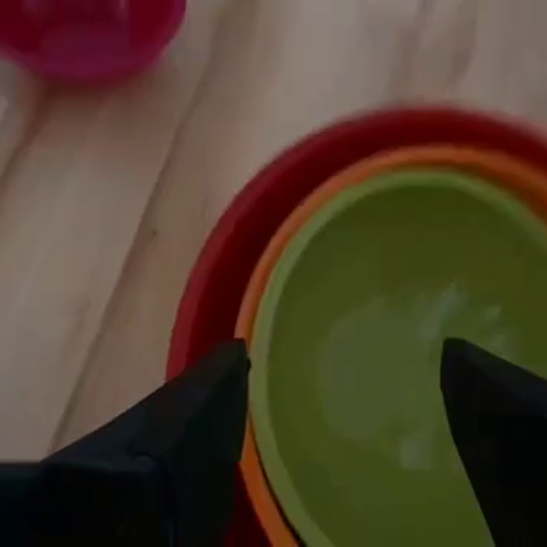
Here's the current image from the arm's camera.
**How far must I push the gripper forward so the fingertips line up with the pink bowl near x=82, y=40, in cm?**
Around 23.0 cm

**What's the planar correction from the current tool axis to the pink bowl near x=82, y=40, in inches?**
Left 5.9 in; up 3.6 in

